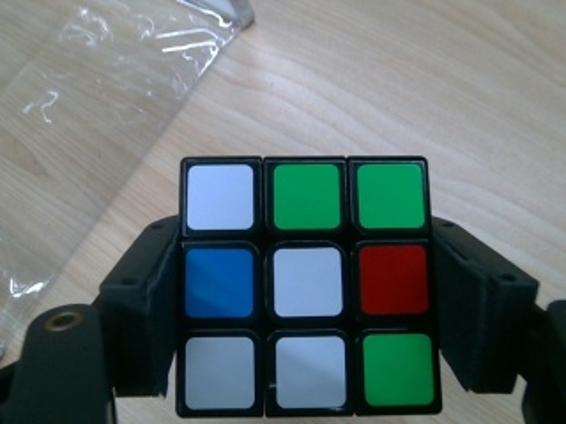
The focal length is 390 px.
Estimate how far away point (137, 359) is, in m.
0.069
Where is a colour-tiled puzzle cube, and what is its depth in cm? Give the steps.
Pixel: (308, 317)
Edges: (181, 287), (432, 287)
Size in pixels = 432 − 181 = 251 px
Real size ≈ 5.5 cm
Distance = focal length × real size / size in pixels = 390 × 5.5 / 251 = 8.5 cm
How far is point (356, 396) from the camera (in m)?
0.081
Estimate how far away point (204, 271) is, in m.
0.086
